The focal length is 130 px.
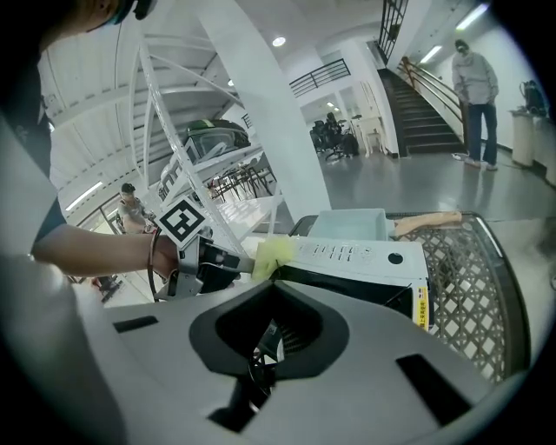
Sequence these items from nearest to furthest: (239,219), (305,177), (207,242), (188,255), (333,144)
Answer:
(188,255)
(207,242)
(305,177)
(239,219)
(333,144)

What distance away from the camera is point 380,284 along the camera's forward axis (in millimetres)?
131

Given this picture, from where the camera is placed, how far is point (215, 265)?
0.624 feet

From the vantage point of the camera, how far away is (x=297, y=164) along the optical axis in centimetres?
72.7

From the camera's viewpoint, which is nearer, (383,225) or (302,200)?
(383,225)

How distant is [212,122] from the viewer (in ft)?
1.86

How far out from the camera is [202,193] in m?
0.50

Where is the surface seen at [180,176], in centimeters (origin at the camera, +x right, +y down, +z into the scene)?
(-43.4, -18.8, 51.3)

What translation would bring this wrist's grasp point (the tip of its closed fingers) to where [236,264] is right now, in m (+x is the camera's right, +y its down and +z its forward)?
(-0.057, 0.027, 0.101)

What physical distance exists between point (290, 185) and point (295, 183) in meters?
0.04

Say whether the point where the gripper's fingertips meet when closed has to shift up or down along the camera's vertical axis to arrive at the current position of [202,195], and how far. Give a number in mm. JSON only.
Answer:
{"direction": "up", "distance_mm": 143}

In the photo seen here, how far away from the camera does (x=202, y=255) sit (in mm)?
187

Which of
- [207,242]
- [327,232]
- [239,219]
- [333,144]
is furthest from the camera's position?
[333,144]

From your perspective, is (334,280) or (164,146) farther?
(164,146)

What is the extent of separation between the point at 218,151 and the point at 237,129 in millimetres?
234

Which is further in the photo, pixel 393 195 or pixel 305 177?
pixel 393 195

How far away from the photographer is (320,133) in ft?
10.04

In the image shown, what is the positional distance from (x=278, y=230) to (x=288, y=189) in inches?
25.83

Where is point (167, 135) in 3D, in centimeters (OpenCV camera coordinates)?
(-43.5, -33.1, 38.9)

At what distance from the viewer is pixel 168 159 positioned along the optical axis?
1.15 meters

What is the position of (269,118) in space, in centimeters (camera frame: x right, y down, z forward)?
(-2.7, -53.3, 61.4)

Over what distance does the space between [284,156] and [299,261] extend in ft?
2.08

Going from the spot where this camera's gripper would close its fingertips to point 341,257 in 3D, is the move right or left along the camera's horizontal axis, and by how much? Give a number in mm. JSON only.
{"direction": "right", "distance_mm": 117}

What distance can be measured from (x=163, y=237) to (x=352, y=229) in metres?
0.44

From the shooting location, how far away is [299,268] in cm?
21.6

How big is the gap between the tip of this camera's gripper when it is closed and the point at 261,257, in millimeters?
132

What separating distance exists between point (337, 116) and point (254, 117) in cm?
360.2
